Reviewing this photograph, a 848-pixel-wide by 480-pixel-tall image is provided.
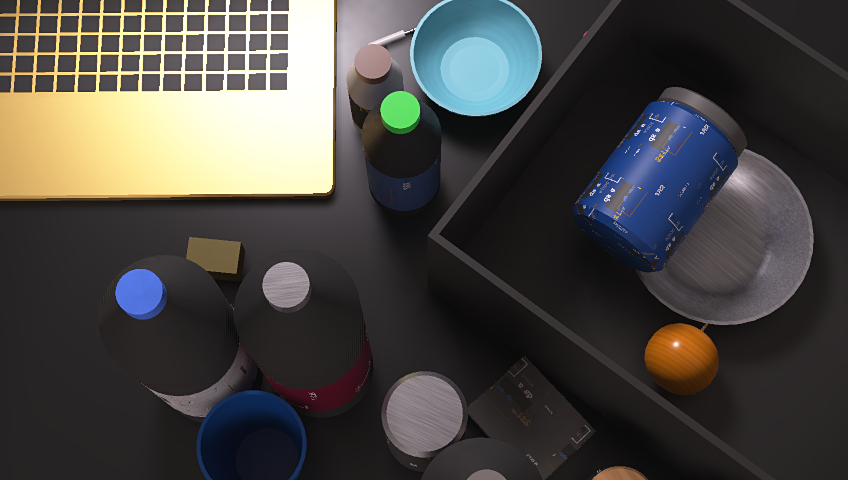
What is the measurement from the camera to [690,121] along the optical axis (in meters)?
1.109

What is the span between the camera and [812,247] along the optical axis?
3.863 ft

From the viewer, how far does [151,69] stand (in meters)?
1.246

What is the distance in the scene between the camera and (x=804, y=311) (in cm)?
119.8

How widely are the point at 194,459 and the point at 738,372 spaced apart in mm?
466

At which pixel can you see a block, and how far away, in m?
(218, 257), 1.184 m

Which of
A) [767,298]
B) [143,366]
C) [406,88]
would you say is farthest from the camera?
[406,88]

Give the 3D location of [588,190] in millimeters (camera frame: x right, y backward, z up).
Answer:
(133, -1125, 40)

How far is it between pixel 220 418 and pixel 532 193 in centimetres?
34.1

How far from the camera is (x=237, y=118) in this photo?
1.235 m

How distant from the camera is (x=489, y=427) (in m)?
1.147

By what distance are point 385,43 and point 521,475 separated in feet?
1.614

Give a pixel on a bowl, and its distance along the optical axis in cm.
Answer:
(476,56), 125.8 cm

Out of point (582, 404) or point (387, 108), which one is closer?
point (387, 108)

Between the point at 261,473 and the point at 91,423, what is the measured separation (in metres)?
0.152

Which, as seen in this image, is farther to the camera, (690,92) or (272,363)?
(690,92)

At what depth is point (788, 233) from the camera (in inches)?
47.17

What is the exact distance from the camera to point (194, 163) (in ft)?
4.018

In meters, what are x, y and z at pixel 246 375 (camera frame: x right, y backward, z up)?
(-0.141, -1.104, -0.107)
